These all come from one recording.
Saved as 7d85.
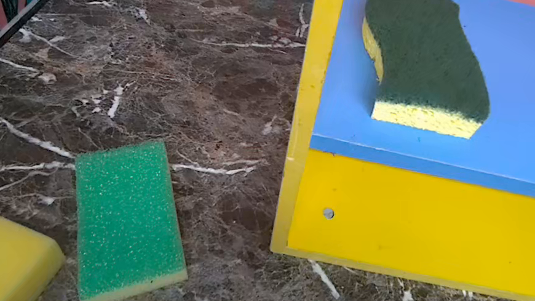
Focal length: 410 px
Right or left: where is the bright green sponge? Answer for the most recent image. left
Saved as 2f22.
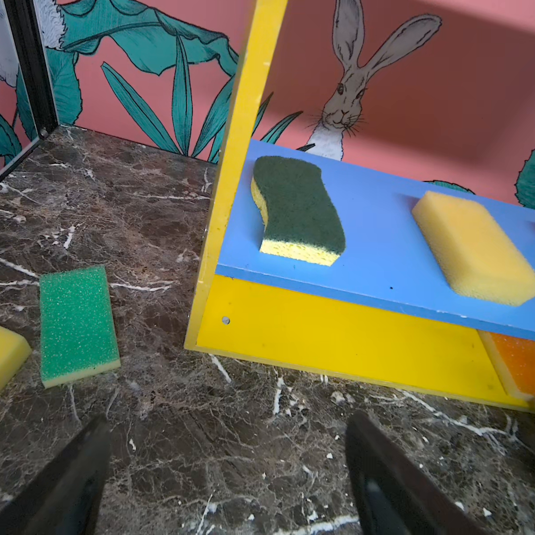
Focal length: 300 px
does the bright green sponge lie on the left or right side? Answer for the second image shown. left
